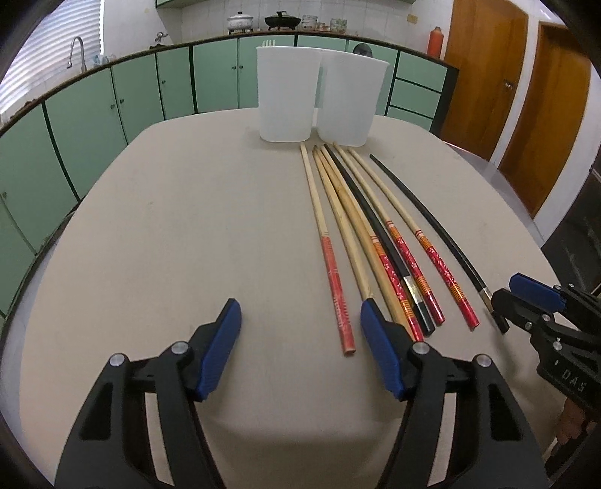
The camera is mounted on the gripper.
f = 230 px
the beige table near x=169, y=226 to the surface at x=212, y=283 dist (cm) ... 6.8
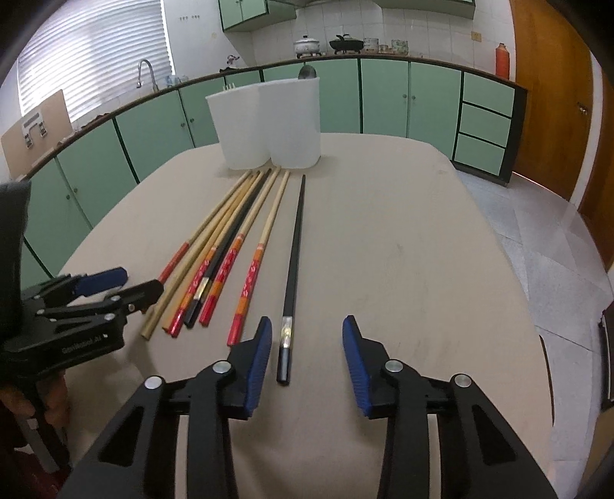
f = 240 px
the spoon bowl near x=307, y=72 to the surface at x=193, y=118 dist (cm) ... 152.3
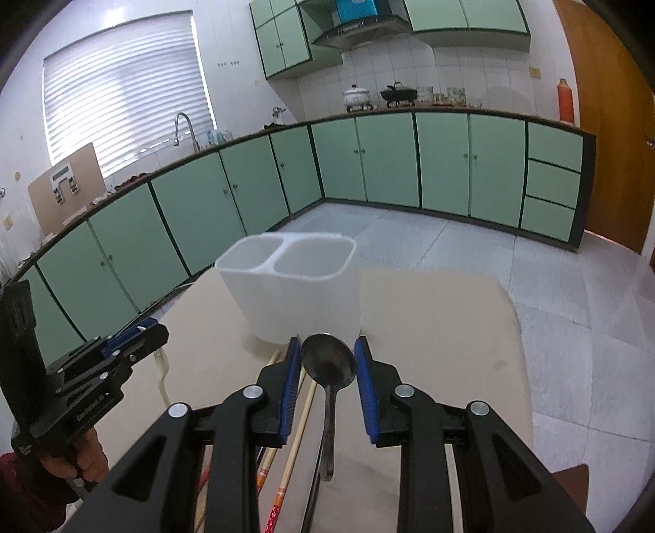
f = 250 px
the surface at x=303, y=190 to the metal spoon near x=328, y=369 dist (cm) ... 206.1
